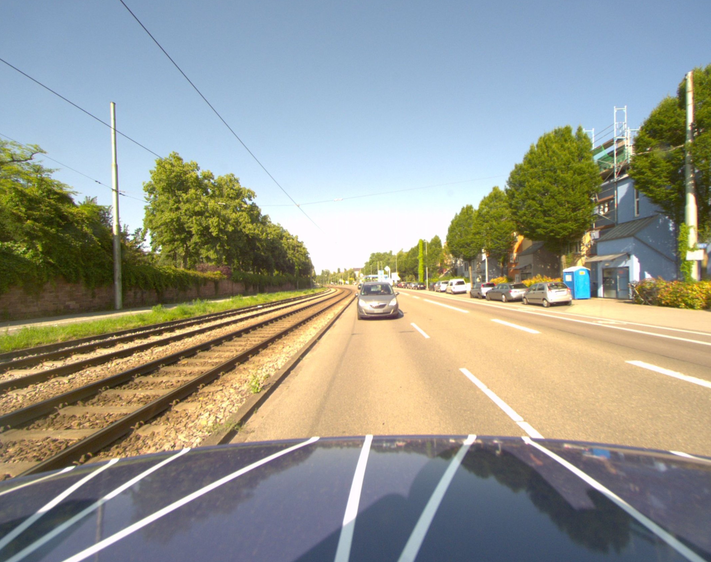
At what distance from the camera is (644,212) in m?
18.1

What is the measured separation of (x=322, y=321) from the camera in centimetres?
1359

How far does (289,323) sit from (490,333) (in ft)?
27.9

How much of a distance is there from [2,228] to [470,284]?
43.6m

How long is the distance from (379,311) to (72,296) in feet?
49.6

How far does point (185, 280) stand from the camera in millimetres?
24859

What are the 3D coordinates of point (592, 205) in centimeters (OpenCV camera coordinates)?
(1800, -571, 2224)

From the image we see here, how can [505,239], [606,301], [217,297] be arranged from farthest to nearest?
1. [505,239]
2. [217,297]
3. [606,301]

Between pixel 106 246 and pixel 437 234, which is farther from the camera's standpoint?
pixel 437 234

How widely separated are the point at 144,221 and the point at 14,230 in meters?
27.6

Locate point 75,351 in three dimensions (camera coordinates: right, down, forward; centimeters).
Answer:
(-753, 191, 862)

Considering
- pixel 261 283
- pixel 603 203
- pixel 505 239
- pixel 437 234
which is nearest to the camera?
pixel 603 203

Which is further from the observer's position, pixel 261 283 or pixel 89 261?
pixel 261 283

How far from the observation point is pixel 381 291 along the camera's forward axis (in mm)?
14447

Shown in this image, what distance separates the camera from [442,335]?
8.97m

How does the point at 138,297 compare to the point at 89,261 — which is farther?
the point at 138,297

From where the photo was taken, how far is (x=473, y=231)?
36.0 meters

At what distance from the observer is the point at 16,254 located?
13.4 meters

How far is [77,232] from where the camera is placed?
15882mm

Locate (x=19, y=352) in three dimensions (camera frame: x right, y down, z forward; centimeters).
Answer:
(-784, 168, 754)

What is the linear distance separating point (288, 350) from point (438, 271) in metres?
64.2

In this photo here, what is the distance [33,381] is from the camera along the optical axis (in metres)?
6.25

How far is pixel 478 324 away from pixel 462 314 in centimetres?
304
